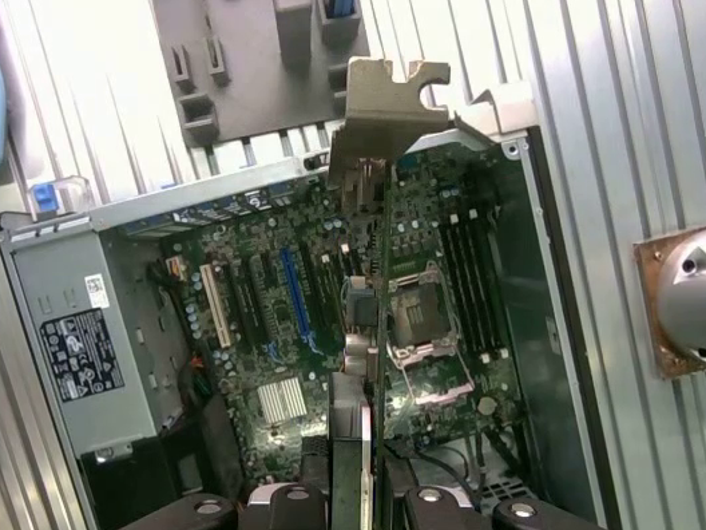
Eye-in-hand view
Looking at this photo, what's the depth of the spot at (x=404, y=277) in millimeters? Roughly is fine.
550
Looking at this photo, what's the depth of the spot at (x=619, y=218) in millimeters? Roughly is fine.
591
How far back from the lens is the spot at (x=191, y=20) in millimeters? Roughly is fine.
537
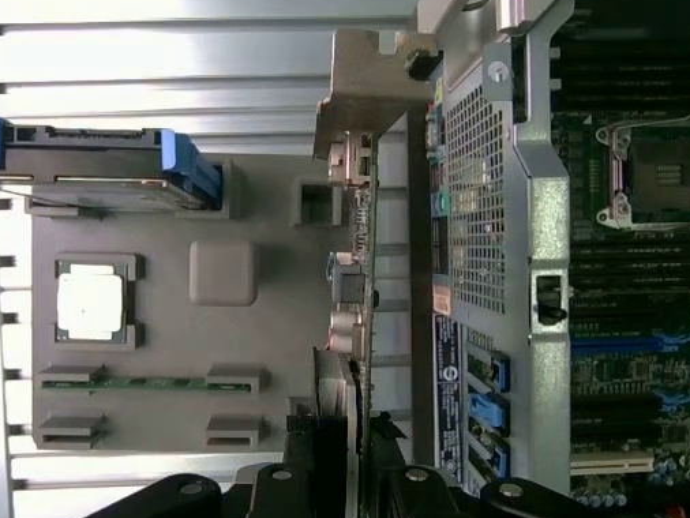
Looking at this photo, what's the depth of the spot at (x=578, y=261) in millimeters? Roughly is fine.
375
Looking at this photo, what's the depth of the spot at (x=227, y=104) in millimeters? Roughly is fine.
374
How far back from the lens is the spot at (x=70, y=334) in millimeters? Roughly is fine.
344
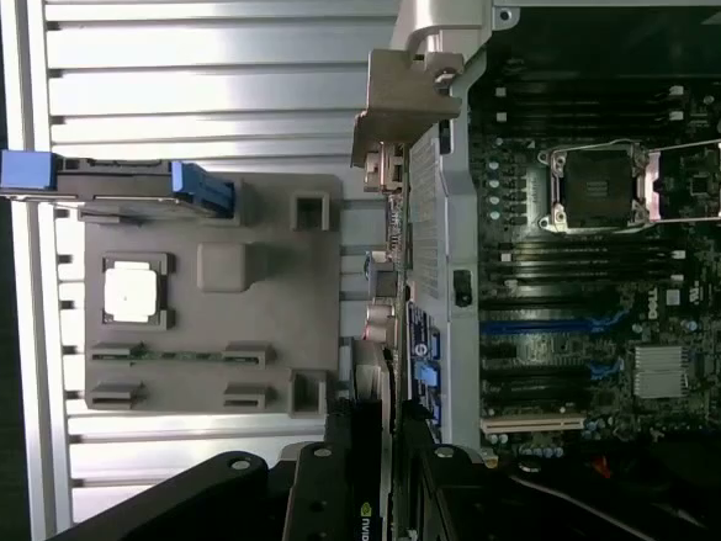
Looking at this photo, what's the depth of the spot at (x=303, y=413) in millimeters? Roughly is fine.
389
Looking at this photo, what's the depth of the spot at (x=285, y=386) in millimeters? Roughly is fine.
420
How far back from the lens is the spot at (x=233, y=408) in millimeters? Roughly is fine.
403
